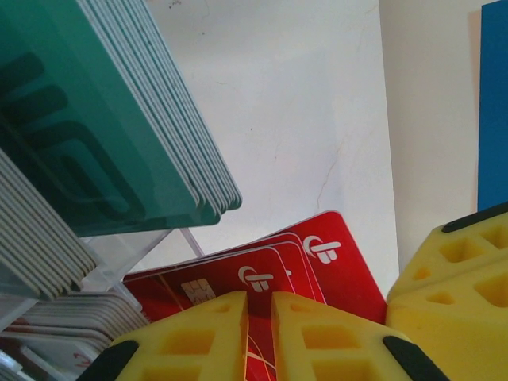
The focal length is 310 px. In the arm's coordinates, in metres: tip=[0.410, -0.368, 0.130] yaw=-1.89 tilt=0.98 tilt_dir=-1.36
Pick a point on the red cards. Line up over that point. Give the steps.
Red cards: pixel (317, 262)
Spot straight below the gripper: (259, 306)
Error right in the image ≈ 0.006 m
Error up in the image ≈ 0.015 m
Image right, in the arm's axes = (cos(yaw), sin(yaw)) = (cos(-1.89), sin(-1.89)) = (-0.314, -0.949)
Image up, in the arm's axes = (-sin(yaw), cos(yaw)) = (0.949, -0.314)
Move = error right × image right + error up × image up = 0.006 × (-0.314, -0.949) + 0.015 × (0.949, -0.314) = (0.012, -0.010) m
Goal = tip + move = (0.410, -0.368) + (0.012, -0.010) = (0.422, -0.378) m
Length of the move = √(0.012² + (-0.010)²) = 0.016 m
Lined up before moving (within 0.02 m)? 0.016 < 0.02, so yes
